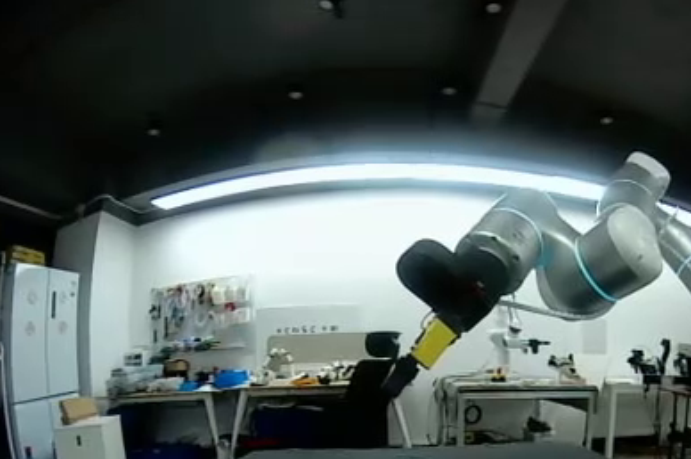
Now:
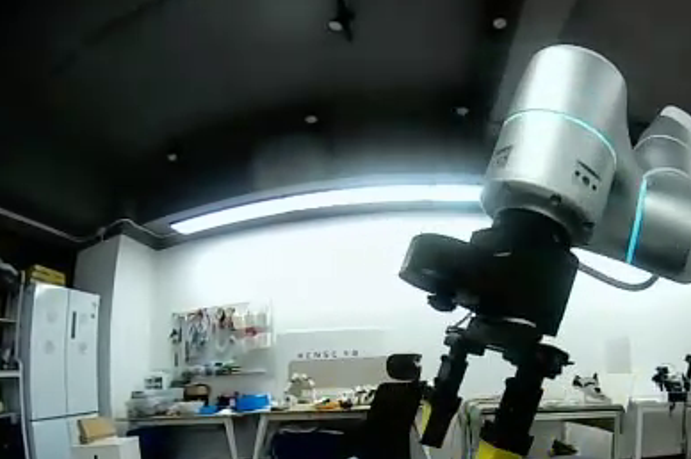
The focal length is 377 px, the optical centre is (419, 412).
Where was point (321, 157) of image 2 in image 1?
[307, 136]
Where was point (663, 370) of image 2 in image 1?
[638, 353]
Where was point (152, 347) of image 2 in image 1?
[131, 324]
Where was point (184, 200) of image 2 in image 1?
[165, 175]
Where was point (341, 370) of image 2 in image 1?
[319, 345]
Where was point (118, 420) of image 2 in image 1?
[98, 399]
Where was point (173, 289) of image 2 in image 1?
[153, 264]
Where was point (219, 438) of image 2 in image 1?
[199, 414]
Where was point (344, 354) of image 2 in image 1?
[322, 329]
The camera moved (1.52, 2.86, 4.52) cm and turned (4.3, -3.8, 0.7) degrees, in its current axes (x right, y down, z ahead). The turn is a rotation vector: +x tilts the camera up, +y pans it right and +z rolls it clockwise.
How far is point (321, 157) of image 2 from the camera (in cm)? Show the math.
In image 1: (307, 136)
Lens distortion: too large to triangulate
Estimated depth ≈ 258.2 cm
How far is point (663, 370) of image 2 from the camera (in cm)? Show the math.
In image 1: (638, 353)
Lens distortion: too large to triangulate
Estimated depth ≈ 258.2 cm
